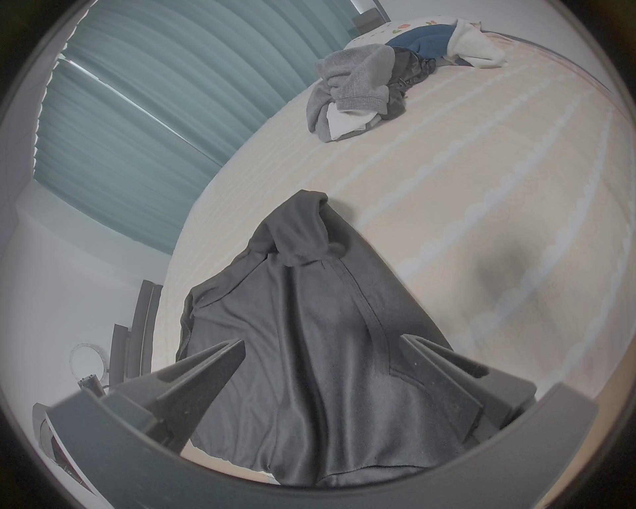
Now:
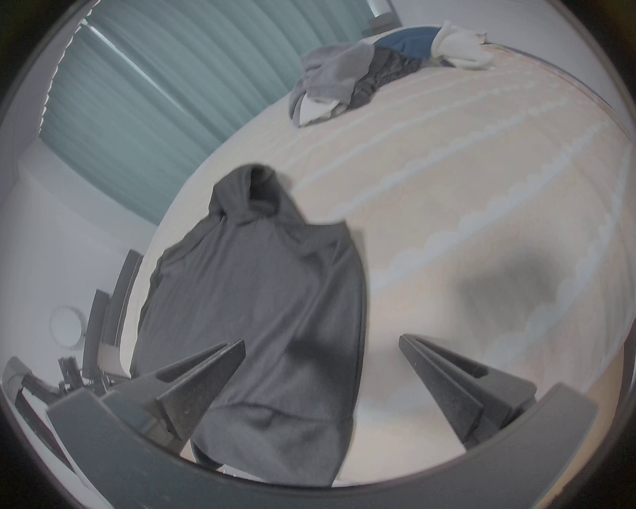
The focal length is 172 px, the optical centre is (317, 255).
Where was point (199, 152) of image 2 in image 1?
[202, 175]
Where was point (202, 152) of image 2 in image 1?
[204, 175]
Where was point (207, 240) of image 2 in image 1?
[253, 281]
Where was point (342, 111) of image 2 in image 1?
[376, 122]
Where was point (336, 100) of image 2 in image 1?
[373, 112]
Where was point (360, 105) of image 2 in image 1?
[396, 116]
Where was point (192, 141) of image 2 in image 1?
[193, 165]
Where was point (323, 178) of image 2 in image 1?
[396, 208]
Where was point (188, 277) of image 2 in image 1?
[237, 325]
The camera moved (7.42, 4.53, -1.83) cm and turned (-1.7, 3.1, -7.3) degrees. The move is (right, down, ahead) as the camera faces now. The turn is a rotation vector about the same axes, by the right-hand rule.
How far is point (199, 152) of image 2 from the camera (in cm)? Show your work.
In image 1: (202, 175)
Lens distortion: too large to triangulate
Estimated depth ~ 129.8 cm
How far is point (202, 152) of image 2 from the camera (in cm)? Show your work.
In image 1: (204, 175)
Lens distortion: too large to triangulate
Estimated depth ~ 130.9 cm
